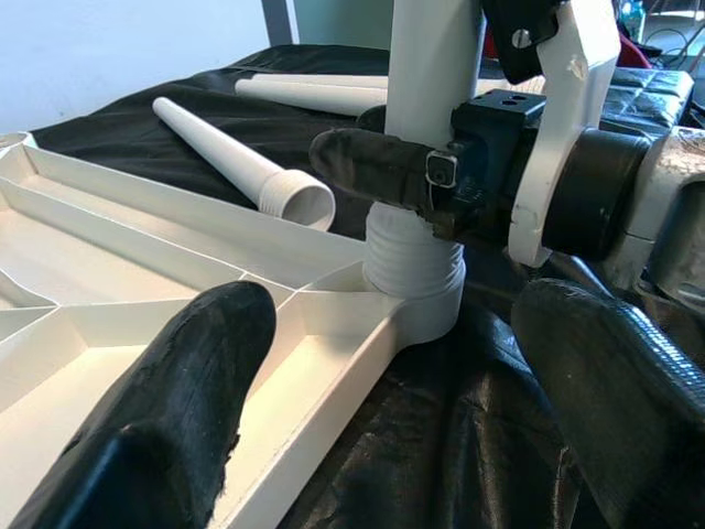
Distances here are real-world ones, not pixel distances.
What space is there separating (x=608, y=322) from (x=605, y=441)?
0.061ft

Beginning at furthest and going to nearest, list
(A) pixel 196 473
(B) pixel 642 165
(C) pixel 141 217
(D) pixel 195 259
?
(C) pixel 141 217, (D) pixel 195 259, (B) pixel 642 165, (A) pixel 196 473

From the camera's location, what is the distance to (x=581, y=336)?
0.250 ft

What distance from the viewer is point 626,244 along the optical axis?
0.143 meters

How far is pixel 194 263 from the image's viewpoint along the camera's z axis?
0.269 m

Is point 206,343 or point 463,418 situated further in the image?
point 463,418

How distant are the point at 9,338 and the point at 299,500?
160 mm

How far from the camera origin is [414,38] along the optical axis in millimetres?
157

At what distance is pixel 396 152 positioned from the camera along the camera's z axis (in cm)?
16.5

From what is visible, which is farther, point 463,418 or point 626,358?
point 463,418

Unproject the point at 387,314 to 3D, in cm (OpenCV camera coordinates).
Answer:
(1.5, 2.5, 21.3)

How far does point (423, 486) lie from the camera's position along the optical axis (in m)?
0.176

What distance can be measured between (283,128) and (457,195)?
387 millimetres

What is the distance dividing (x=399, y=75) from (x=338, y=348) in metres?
0.129

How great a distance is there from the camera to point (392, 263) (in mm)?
209

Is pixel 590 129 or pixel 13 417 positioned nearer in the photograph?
pixel 590 129

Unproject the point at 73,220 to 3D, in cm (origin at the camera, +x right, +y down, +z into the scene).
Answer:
(-21.5, -3.1, 33.9)

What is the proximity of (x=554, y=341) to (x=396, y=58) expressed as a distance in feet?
0.410

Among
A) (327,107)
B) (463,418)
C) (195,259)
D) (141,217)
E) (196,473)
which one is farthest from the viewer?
(327,107)

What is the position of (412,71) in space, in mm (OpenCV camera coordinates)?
(21, -69, 162)

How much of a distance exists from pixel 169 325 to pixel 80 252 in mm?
303

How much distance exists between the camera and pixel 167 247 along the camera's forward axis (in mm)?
278

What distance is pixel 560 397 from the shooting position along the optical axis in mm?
81
